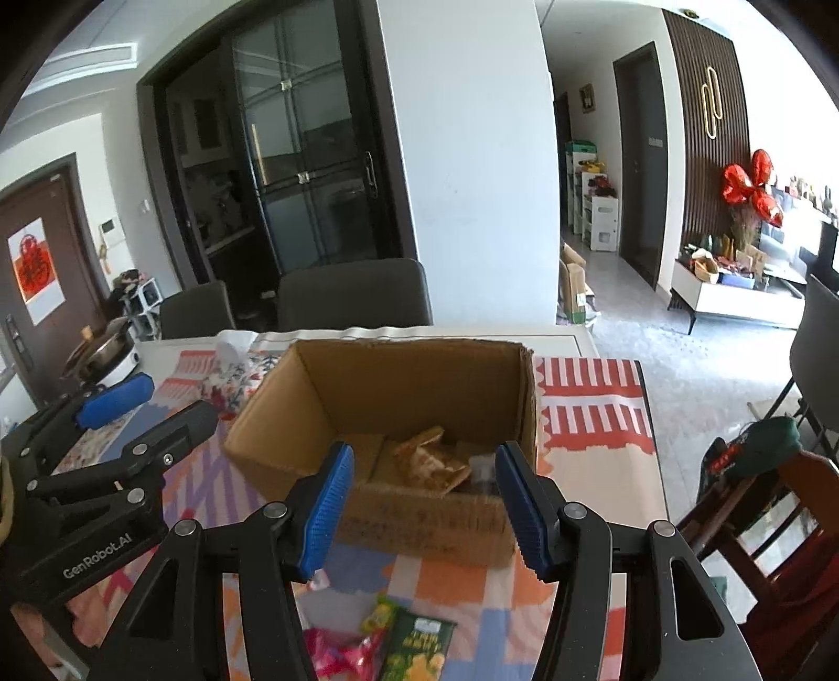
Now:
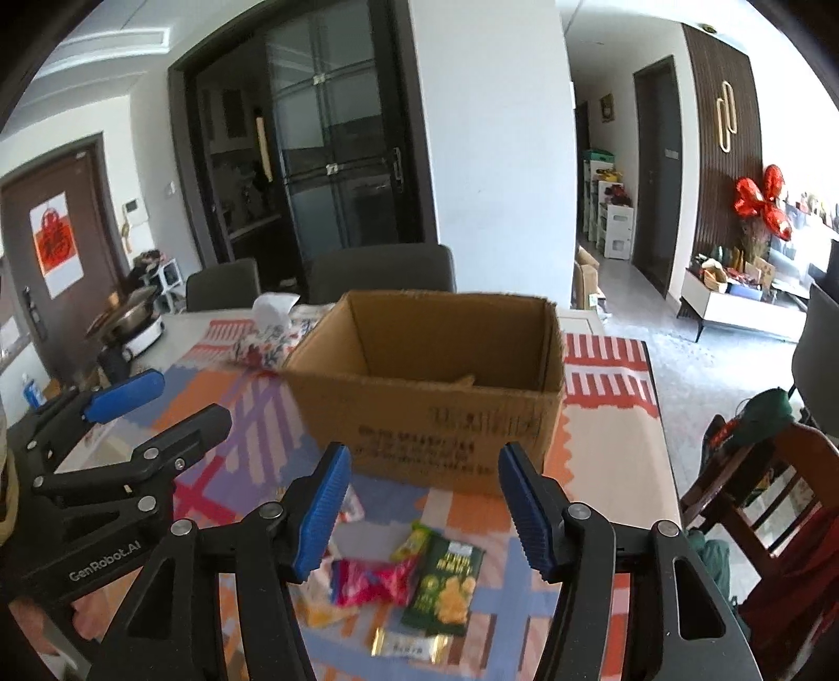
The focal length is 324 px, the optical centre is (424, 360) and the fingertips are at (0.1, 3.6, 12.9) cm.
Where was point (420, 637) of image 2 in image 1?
out of view
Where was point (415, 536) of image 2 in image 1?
[381, 610]
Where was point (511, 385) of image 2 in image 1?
[484, 439]
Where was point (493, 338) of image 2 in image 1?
[461, 387]
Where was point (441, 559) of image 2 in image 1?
[407, 636]
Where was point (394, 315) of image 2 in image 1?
[347, 363]
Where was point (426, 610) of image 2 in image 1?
out of view
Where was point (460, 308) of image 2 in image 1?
[423, 355]
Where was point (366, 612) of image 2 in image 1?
out of view
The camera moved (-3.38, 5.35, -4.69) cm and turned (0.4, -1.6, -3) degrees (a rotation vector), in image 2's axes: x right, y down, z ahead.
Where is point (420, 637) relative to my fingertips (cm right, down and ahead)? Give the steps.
Match in image 1: out of view, so can't triangulate
Depth by eye ≈ 18.8 cm
Right of the camera ≈ -0.3 cm
Down from the camera ≈ 22.1 cm
From the fingertips = (right, down, depth) − fingertips = (-0.3, 22.1, 18.8) − (0.1, 3.6, 12.9) = (-0.4, 18.5, 5.9) cm
Between the fingers? no
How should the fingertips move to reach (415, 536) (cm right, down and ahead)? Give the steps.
Match in image 1: (381, 610)
Lens distortion: too large to triangulate
Depth by eye ≈ 25.9 cm
Right of the camera ≈ -0.8 cm
Down from the camera ≈ 15.7 cm
From the fingertips = (right, down, depth) − fingertips = (-0.8, 15.7, 25.9) − (0.1, 3.6, 12.9) = (-0.9, 12.1, 13.0) cm
Between the fingers? no
